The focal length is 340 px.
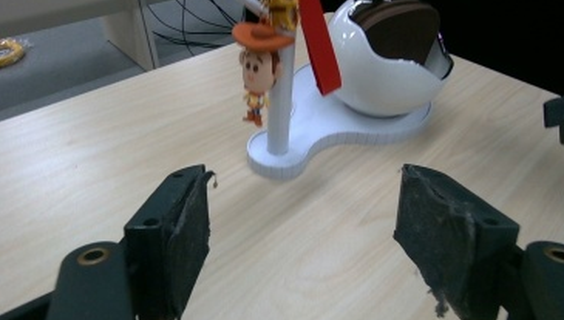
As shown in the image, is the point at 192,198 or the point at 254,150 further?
the point at 254,150

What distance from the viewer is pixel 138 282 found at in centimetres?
6.9

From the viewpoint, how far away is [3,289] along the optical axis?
8.67 inches

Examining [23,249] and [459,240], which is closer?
[459,240]

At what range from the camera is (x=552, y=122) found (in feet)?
0.894

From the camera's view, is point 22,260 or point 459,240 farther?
point 22,260

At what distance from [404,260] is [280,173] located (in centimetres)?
12.4

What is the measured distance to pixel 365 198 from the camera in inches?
11.61

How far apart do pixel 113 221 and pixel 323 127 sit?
21.1cm

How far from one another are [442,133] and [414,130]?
1.44 inches

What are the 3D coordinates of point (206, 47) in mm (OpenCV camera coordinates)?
(-456, -678, 2015)

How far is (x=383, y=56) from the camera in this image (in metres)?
0.339

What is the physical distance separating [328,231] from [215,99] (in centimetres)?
21.7

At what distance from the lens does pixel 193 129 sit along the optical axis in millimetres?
356

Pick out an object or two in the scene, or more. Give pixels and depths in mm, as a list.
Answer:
- red strap (319, 37): 238 mm

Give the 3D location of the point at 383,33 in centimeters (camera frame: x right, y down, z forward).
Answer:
(9.6, -12.0, 31.9)

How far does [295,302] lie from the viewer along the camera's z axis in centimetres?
22.5

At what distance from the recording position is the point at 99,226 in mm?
261
